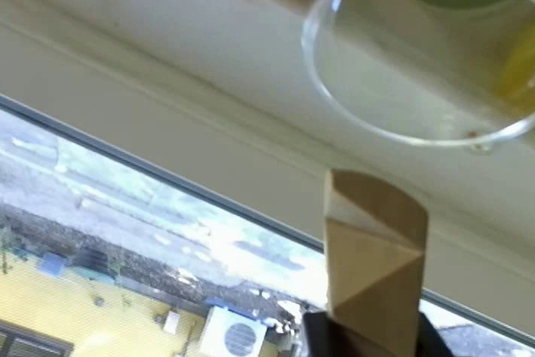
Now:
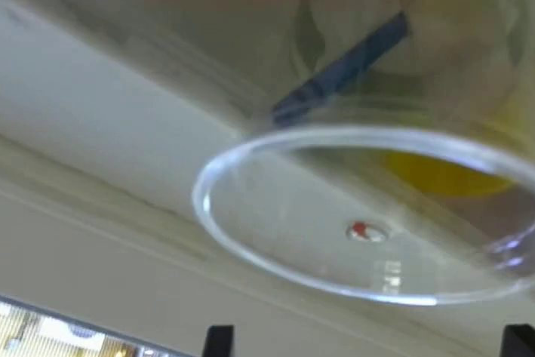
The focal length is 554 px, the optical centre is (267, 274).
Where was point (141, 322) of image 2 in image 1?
[305, 222]
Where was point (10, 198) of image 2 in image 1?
[222, 130]
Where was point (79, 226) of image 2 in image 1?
[265, 151]
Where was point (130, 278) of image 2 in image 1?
[298, 190]
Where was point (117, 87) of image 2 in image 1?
[297, 35]
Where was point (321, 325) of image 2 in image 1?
[448, 242]
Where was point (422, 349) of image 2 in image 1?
out of view
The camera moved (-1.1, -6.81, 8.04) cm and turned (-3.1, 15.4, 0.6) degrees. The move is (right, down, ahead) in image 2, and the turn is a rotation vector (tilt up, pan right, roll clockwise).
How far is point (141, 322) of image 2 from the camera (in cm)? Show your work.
In image 1: (305, 222)
Lens distortion: small
Without the rotation = (305, 222) rotated by (3.1, -15.4, -0.6) degrees = (154, 191)
Shift in y = 191 - 322 = -131 px
Pixels from centre = 191 - 274 = -83 px
Depth = (focal length * move down - pixels from centre * move ahead) / shift = (554 * (-6.81) - (-83) * 8.04) / (-131) = (-3772.74 - (-667.32)) / (-131) = -3105.42 / (-131) = 23.7 cm
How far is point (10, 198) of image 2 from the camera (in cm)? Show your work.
In image 1: (222, 130)
Lens distortion: small
Without the rotation = (222, 130) rotated by (3.1, -15.4, -0.6) degrees = (61, 89)
Shift in y = 89 - 198 = -109 px
Pixels from centre = 89 - 274 = -185 px
Depth = (focal length * move down - pixels from centre * move ahead) / shift = (554 * (-6.81) - (-185) * 8.04) / (-109) = (-3772.74 - (-1487.4)) / (-109) = -2285.34 / (-109) = 21.0 cm
